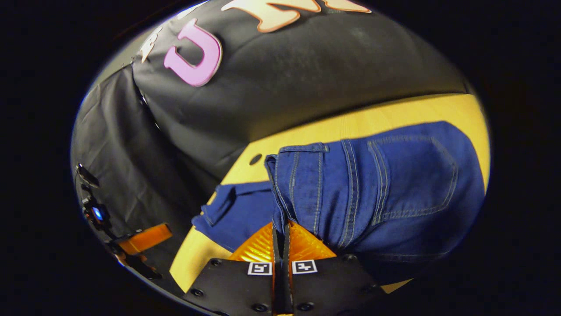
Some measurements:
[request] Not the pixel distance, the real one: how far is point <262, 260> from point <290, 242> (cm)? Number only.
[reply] 3.0
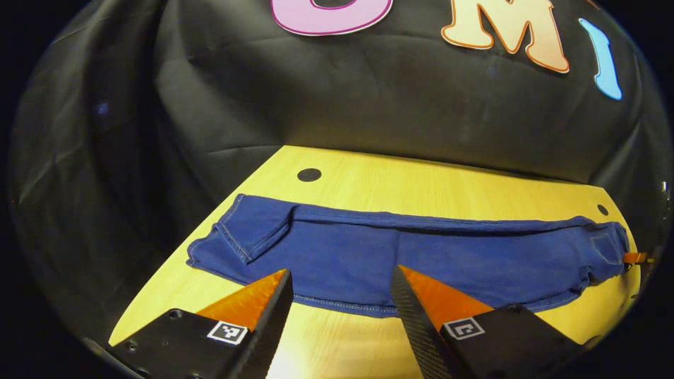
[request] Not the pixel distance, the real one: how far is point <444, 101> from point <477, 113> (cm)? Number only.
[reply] 8.2
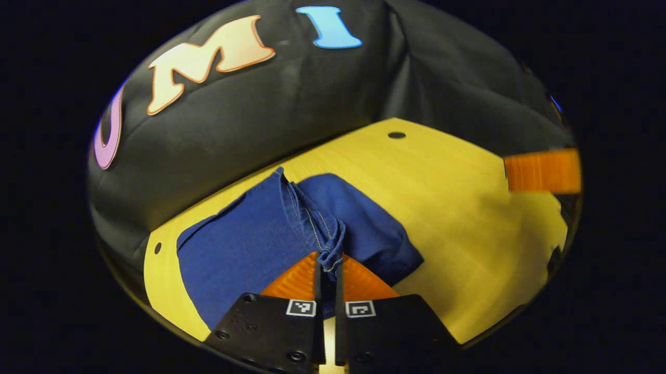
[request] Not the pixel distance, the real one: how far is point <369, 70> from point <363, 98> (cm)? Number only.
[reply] 9.1
